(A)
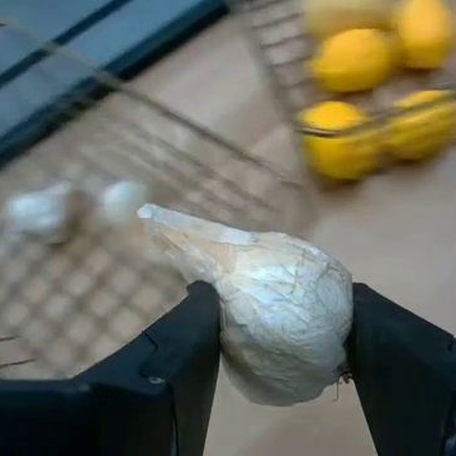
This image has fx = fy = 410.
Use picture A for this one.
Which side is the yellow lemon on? right
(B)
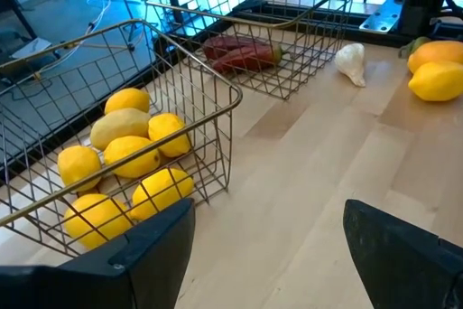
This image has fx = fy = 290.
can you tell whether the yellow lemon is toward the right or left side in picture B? left
